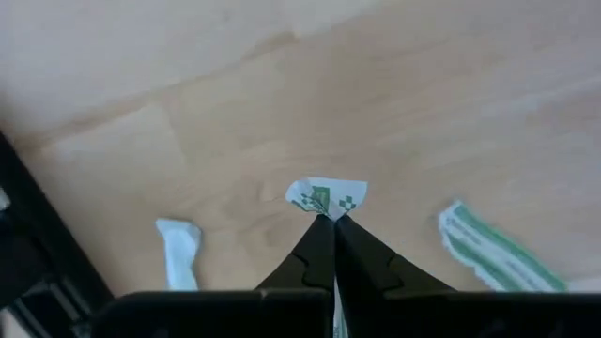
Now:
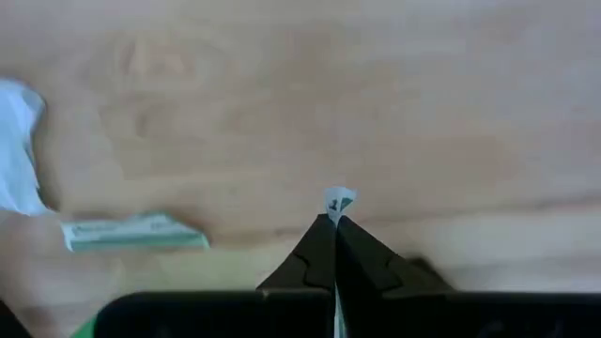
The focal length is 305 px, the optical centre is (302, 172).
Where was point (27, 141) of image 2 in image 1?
[192, 261]
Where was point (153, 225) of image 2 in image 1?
hidden
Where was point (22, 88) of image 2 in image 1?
[187, 226]
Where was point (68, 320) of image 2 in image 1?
out of view
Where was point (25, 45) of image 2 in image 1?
[190, 196]
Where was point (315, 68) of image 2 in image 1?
[405, 173]
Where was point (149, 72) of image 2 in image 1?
[274, 199]
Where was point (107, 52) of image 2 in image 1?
[243, 191]
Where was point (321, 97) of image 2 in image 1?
[414, 194]
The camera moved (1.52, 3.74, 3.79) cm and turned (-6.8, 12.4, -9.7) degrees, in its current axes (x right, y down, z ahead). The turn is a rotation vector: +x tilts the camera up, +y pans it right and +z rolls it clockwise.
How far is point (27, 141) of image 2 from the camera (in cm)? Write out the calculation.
Match in image 1: (192, 261)
Lens distortion: small
Corrected for the turn = (192, 261) rotated by (6.8, -12.4, 9.7) degrees = (102, 204)
Parallax in x = 102 - 27 = 75 px
Pixels from centre = 102 - 302 = -200 px
Depth = (focal length * move right - pixels from centre * move ahead) / parallax = (305 * 1.52 - (-200) * 3.79) / 75 = (463.6 - (-758)) / 75 = 1221.6 / 75 = 16.3 cm
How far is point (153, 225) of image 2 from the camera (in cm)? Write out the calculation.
Match in image 1: hidden, so can't triangulate
Depth by eye ≈ 18.7 cm
